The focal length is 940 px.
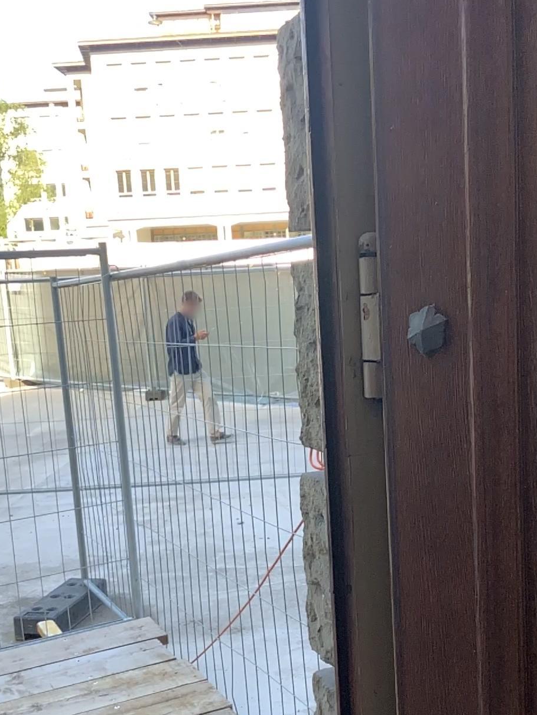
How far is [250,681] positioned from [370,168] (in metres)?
3.52

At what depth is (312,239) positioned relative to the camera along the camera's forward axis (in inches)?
54.3

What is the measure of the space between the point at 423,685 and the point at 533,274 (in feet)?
1.95

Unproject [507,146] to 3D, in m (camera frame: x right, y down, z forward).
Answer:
(0.29, -0.25, 1.13)

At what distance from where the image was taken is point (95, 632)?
439 centimetres

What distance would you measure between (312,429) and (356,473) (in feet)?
0.33

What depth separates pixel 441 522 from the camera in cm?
124

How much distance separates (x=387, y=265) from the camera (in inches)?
49.4

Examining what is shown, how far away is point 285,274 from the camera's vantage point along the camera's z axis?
115 inches

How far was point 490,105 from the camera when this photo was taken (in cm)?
113

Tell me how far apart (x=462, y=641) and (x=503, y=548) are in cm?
15

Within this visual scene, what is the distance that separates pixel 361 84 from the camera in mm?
1292

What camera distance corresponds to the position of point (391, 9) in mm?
1218

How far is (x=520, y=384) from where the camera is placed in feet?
3.79

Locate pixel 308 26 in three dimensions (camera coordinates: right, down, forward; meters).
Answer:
(0.06, -0.46, 1.36)

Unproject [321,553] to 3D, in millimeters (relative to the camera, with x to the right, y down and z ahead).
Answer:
(81, 299, 1426)
